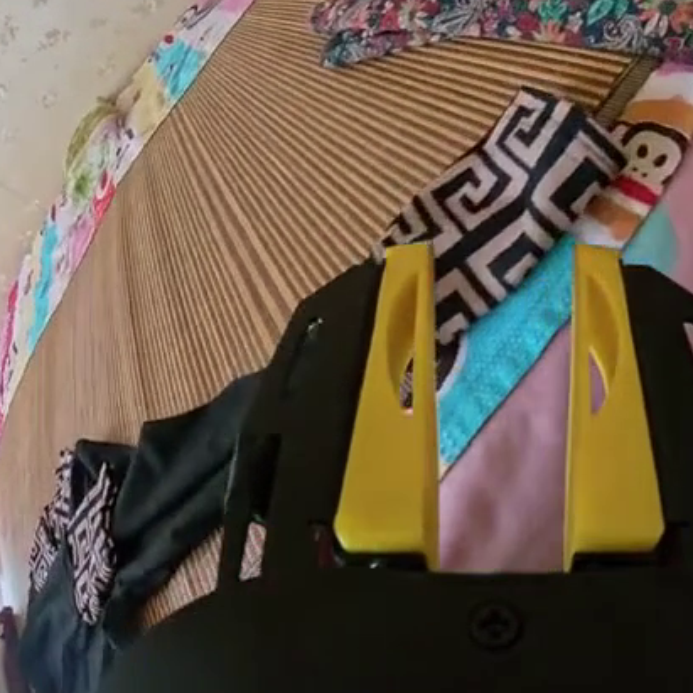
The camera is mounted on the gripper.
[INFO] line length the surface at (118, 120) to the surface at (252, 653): 161.3cm
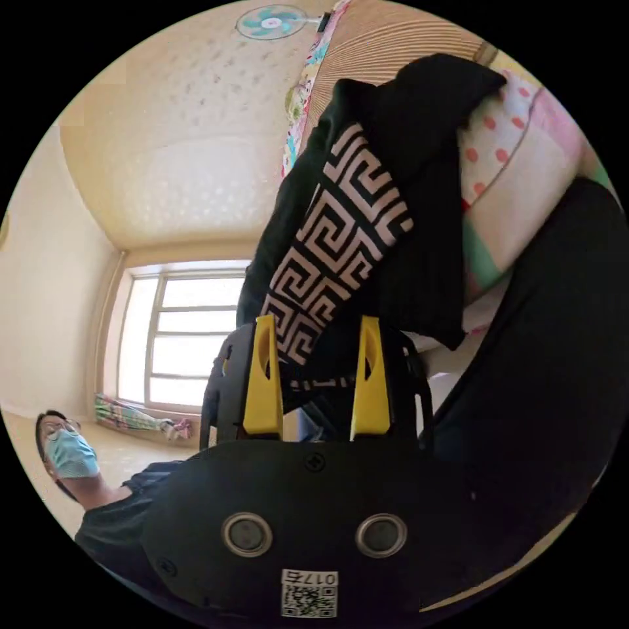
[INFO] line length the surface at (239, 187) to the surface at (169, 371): 240.5cm
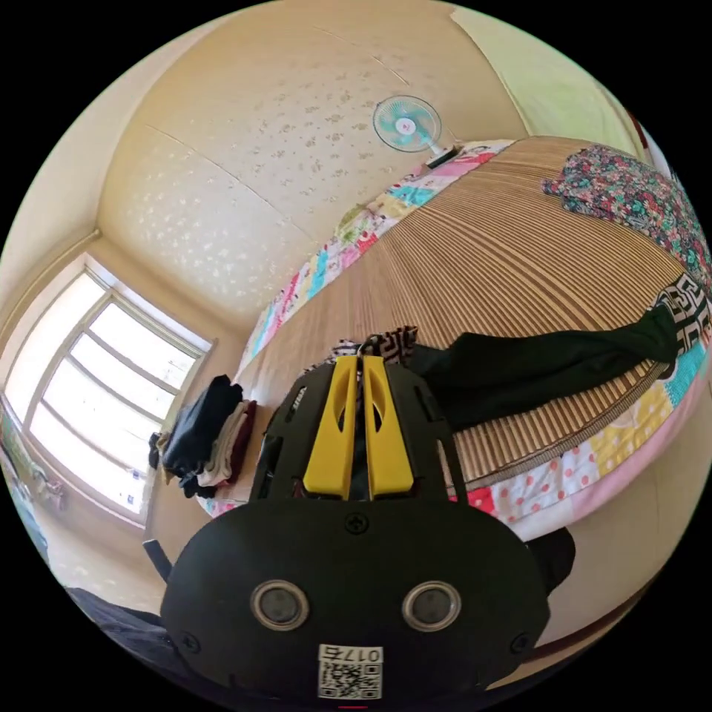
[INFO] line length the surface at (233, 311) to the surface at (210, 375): 74.3cm
